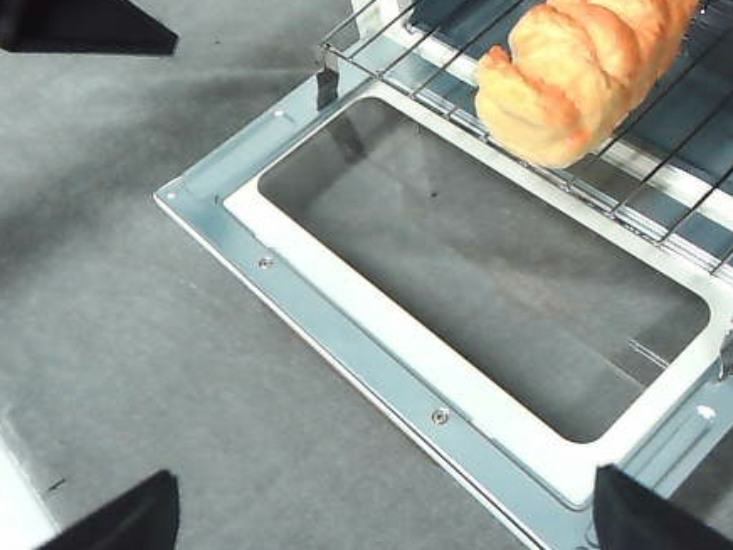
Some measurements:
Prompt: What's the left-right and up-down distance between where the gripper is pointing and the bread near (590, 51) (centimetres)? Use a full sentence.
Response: For the TCP to aim directly at the bread near (590, 51), the required in-plane correction is 7.9 cm right and 5.9 cm up.

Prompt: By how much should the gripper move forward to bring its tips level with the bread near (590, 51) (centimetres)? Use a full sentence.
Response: Counting only the direction the gripper points, the bread near (590, 51) is ahead of the jaw tips by 20.6 cm.

